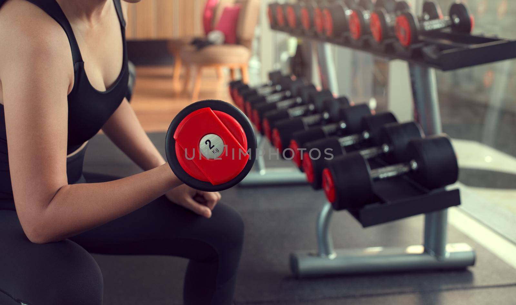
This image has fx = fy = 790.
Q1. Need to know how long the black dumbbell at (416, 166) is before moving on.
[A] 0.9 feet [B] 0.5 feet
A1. A

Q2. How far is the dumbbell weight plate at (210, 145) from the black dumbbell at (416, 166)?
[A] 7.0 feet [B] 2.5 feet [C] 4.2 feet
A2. B

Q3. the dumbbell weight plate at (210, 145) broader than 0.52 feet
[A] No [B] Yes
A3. A

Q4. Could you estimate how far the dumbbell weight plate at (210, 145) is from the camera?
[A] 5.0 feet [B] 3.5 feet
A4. B

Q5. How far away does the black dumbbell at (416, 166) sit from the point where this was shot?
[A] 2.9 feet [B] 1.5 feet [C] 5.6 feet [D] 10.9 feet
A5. C

